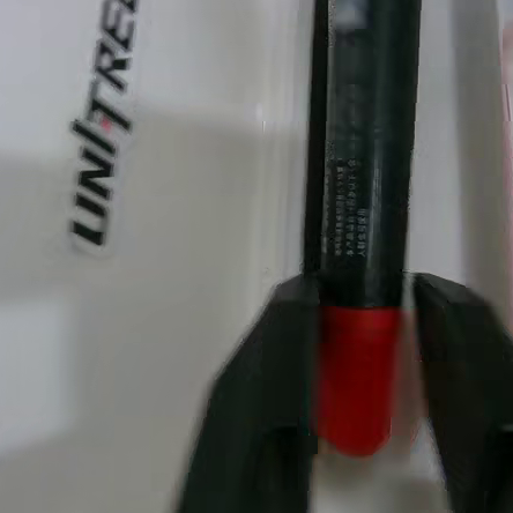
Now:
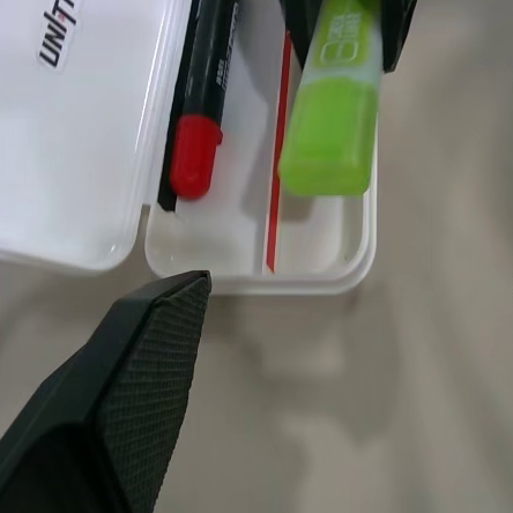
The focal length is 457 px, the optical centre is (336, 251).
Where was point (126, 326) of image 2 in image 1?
on the gripper
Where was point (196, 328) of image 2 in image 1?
on the gripper
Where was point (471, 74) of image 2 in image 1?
out of view
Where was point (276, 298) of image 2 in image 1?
out of view
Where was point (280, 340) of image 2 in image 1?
out of view
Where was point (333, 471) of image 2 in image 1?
out of view
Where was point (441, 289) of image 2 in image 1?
out of view
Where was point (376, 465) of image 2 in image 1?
out of view
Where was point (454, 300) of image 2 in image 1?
out of view
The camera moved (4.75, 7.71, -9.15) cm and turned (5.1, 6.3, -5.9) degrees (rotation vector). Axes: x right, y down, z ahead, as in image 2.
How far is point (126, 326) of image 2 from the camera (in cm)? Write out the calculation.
In image 1: it moves with the camera, so can't triangulate
Depth by eye ≈ 6.9 cm
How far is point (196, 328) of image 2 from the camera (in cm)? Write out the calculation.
In image 1: it moves with the camera, so can't triangulate
Depth by eye ≈ 9.6 cm
